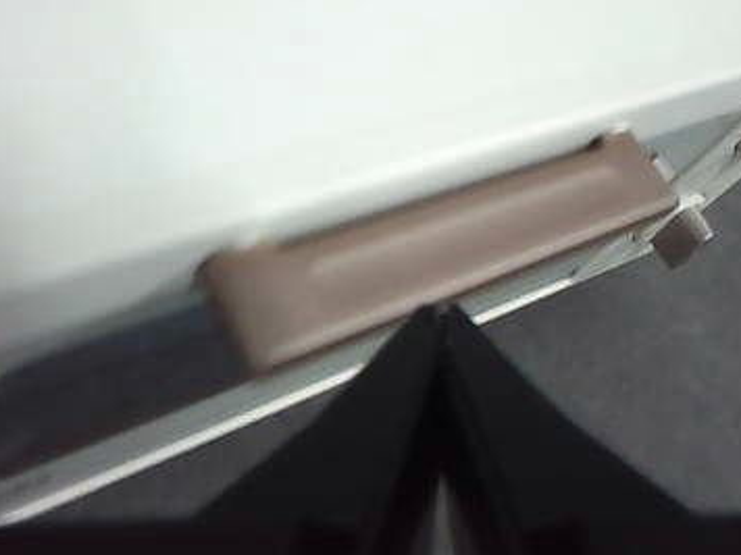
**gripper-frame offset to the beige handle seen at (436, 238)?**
Left: 0.2 centimeters, down: 3.0 centimeters and forward: 10.2 centimeters.

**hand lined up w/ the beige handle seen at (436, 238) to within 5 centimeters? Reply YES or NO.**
YES.

